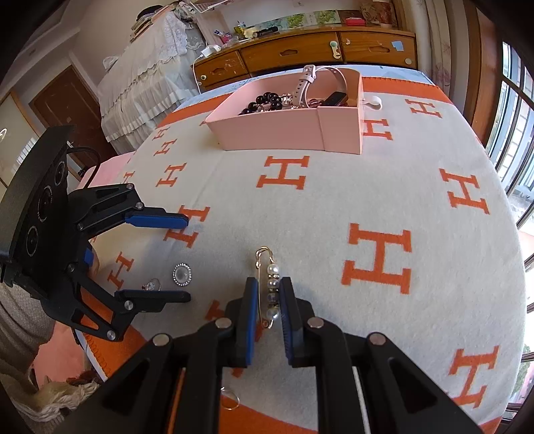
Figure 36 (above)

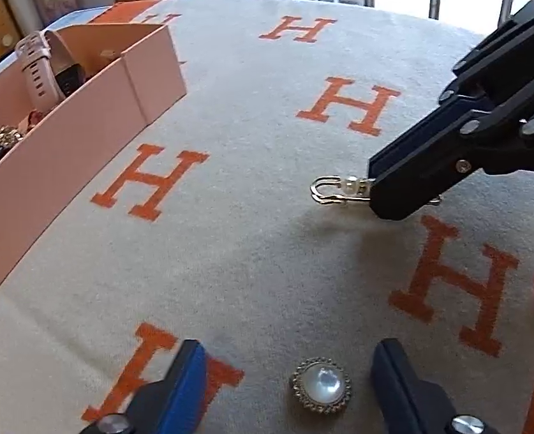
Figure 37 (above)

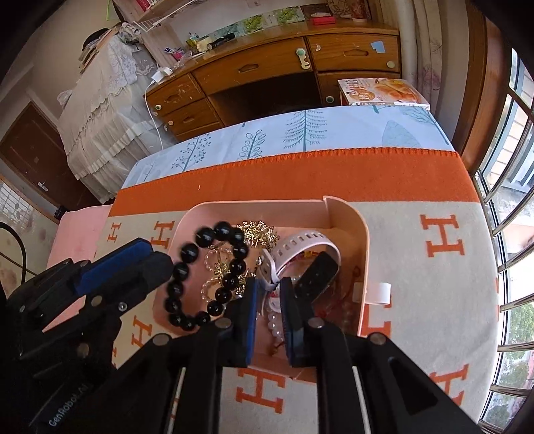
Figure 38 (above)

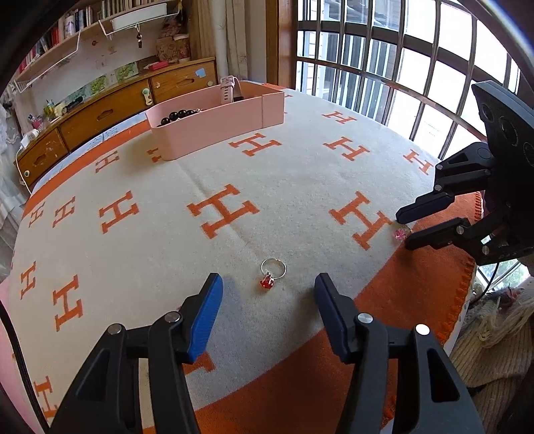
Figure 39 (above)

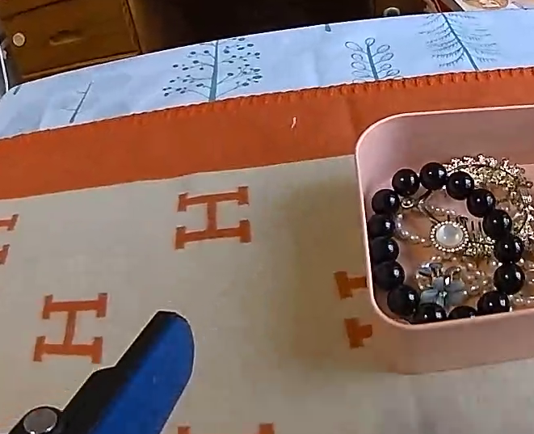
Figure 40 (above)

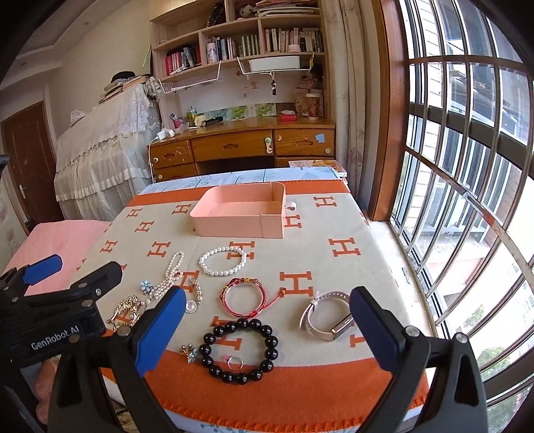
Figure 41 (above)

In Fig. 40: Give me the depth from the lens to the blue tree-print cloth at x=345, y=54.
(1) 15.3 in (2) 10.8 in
(1)
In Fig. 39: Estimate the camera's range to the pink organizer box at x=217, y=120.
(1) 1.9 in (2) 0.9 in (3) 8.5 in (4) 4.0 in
(3)
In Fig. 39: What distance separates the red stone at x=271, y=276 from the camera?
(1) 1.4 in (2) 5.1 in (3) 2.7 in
(2)
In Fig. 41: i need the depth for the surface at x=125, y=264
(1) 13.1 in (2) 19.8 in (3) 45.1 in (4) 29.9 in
(1)
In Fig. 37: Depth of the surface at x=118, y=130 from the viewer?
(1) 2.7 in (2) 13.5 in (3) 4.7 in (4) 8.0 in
(4)
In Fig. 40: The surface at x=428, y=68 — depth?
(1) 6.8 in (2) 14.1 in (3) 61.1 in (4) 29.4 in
(2)
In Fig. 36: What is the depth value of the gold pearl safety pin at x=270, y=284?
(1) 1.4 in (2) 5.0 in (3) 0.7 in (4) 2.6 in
(2)
